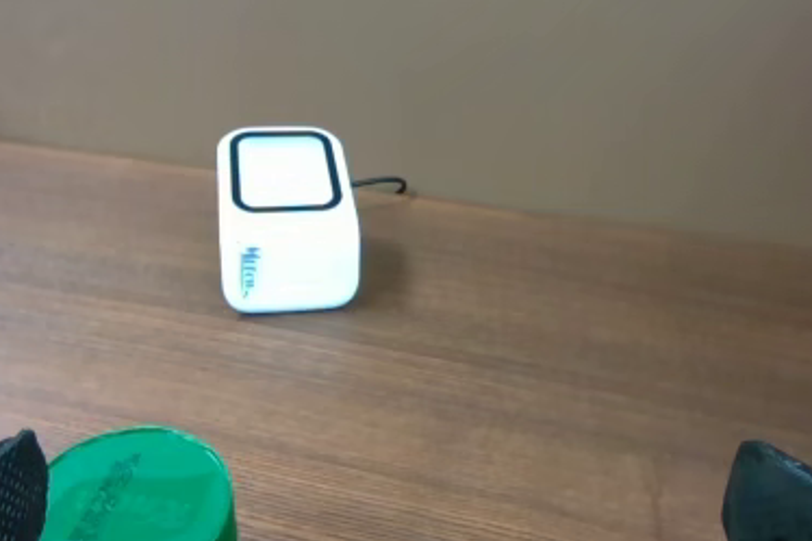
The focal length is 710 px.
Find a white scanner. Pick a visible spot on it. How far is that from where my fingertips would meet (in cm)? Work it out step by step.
Where the fingertips would meet: at (384, 473), depth ≈ 9.5 cm
White scanner: at (289, 218), depth ≈ 44.8 cm
Forward = object depth − fingertip depth = 44.8 − 9.5 = 35.3 cm
Right of the fingertips ≈ -6.1 cm
Down from the fingertips ≈ -3.3 cm
Distance = √(forward² + right² + down²) = √(35.3² + (-6.1)² + (-3.3)²) = 36.0 cm
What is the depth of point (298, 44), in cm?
61.1
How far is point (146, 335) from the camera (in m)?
0.429
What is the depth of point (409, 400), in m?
0.391
